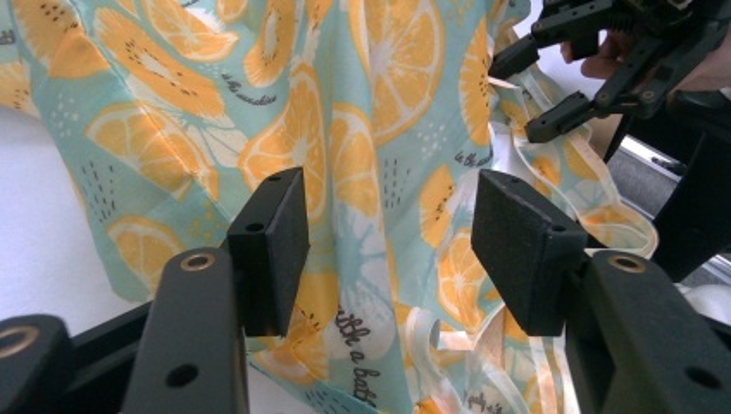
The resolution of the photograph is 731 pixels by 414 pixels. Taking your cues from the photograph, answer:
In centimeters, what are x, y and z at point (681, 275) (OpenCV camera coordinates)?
(40.0, 8.6, 47.0)

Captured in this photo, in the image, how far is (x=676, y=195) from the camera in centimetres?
43.4

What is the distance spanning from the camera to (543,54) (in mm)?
384

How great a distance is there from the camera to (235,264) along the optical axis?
0.248ft

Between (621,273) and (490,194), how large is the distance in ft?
0.126

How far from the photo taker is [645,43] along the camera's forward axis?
0.234m

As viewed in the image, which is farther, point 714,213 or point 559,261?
point 714,213

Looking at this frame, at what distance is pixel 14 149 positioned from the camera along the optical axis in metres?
0.184

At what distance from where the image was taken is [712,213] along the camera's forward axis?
40.9cm

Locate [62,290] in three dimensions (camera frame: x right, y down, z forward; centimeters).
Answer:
(-12.4, 3.4, 15.2)

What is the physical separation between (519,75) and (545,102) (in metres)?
0.029

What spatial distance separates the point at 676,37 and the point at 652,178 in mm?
1839

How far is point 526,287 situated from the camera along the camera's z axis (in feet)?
0.271

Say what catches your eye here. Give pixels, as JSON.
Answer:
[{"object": "cloth", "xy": [371, 156]}]

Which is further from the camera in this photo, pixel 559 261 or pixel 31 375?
pixel 559 261

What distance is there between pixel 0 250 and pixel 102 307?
0.047 metres

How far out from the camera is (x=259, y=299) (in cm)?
7.8

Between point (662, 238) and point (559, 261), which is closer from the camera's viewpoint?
point (559, 261)
